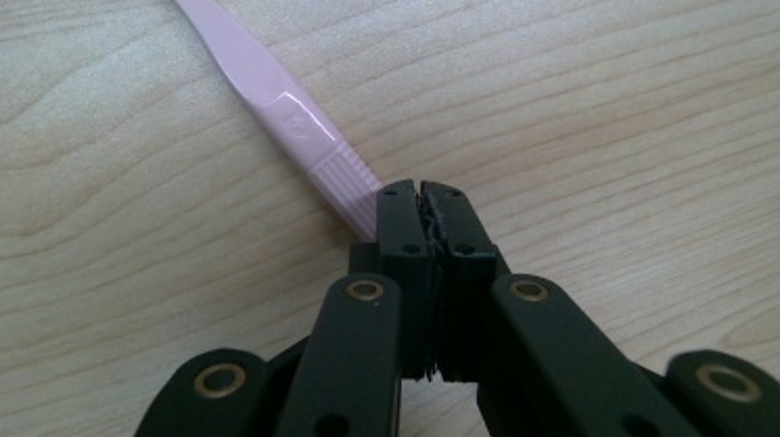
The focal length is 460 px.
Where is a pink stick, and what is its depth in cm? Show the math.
Position in the image: (274, 103)
Opposite edges: (251, 107), (289, 75)
Span in pixels = √((289 - 251)² + (107 - 75)²) = 50 px
Actual span ≈ 1.2 cm
Depth = focal length · actual span / span in pixels = 460 · 1.2 / 50 = 11.0 cm
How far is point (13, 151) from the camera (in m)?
0.098
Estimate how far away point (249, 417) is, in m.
0.053
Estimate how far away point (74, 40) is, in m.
0.097
